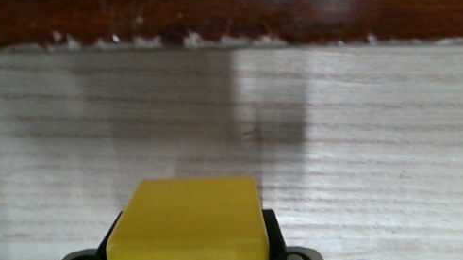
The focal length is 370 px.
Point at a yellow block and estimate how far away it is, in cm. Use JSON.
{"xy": [188, 246], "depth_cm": 11.0}
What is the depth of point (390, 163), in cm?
16.9
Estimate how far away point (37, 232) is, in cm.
17.2
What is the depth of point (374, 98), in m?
0.166
